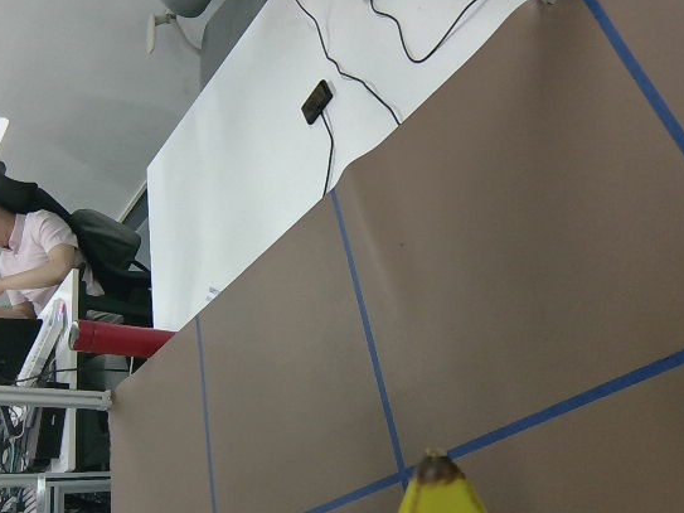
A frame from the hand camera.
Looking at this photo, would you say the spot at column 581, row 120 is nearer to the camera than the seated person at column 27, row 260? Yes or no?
Yes.

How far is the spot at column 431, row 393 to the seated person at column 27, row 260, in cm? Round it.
221 centimeters or so.

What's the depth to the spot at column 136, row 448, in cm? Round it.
Somewhere near 115 centimeters.

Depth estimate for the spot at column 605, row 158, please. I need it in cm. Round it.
It's 52 centimeters away.

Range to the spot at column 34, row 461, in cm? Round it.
179 centimeters.

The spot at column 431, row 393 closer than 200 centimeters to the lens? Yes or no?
Yes.

